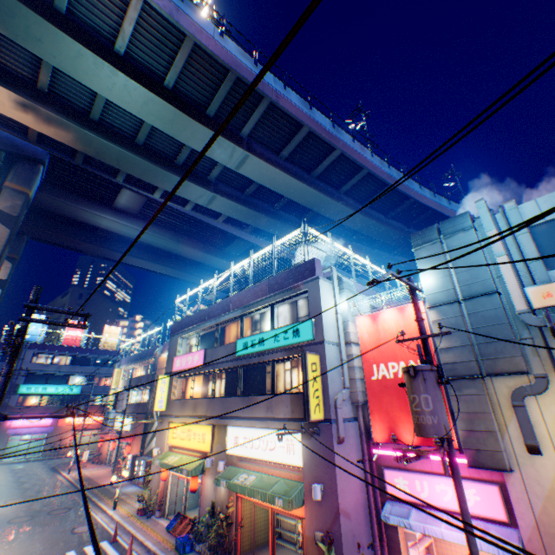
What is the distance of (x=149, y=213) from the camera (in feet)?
101

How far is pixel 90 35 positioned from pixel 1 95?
22.5 feet

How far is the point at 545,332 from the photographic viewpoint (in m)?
8.24

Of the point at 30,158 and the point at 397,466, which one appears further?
the point at 30,158

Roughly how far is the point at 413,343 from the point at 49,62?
22552 mm

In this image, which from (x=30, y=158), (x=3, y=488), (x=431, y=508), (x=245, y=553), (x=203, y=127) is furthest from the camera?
(x=3, y=488)

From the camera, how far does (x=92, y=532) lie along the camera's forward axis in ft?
8.24

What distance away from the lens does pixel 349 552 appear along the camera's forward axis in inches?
360

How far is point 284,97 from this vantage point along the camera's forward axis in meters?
19.3

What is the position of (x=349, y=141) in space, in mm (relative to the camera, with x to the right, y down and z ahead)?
(6116, -11462, 23438)

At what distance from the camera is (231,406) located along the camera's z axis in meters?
15.1

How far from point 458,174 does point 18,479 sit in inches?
2429

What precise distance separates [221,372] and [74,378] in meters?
42.3

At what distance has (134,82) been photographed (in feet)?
51.5

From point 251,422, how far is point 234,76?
19.7 meters

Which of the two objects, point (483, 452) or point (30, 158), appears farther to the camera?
point (30, 158)

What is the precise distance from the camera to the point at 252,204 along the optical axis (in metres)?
26.6

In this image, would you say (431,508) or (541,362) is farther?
(431,508)

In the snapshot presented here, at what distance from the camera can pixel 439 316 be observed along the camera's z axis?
10023mm

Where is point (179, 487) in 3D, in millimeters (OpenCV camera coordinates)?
(-6612, 14126, 18641)

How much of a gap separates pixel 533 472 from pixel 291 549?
37.5 feet

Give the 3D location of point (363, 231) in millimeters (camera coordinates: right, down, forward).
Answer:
(9318, -4917, 29969)

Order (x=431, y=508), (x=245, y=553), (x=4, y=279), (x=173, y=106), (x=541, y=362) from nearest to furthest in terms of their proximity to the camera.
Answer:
(x=541, y=362), (x=431, y=508), (x=245, y=553), (x=173, y=106), (x=4, y=279)
